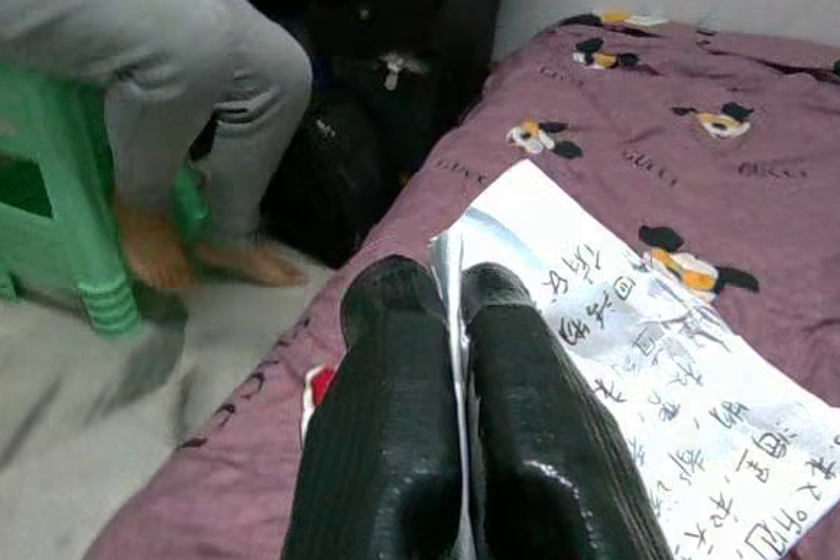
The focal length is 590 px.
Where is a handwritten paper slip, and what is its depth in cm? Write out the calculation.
Location: (745, 459)
Endpoints: (486, 192), (801, 535)
Size in pixels = √((801 - 486)² + (535 - 192)²) = 466 px
Physical size ≈ 8.1 cm
Distance = focal length × physical size / size in pixels = 590 × 8.1 / 466 = 10.3 cm
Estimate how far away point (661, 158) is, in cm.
87.3
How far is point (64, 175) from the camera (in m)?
0.908
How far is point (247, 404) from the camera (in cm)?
48.8
